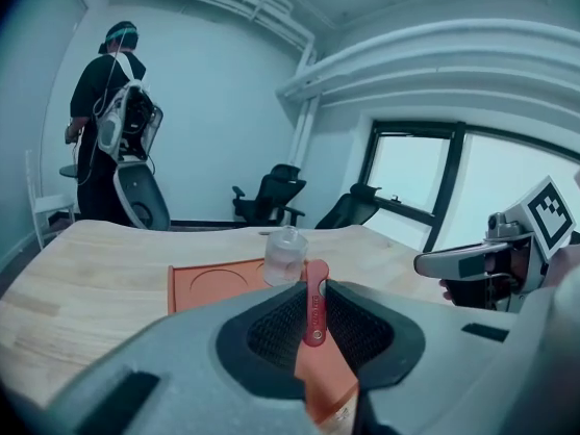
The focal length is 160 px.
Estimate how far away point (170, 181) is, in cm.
144.0
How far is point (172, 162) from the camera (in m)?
1.401
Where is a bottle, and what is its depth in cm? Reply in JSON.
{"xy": [286, 246], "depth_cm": 22.1}
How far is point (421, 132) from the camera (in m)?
1.250
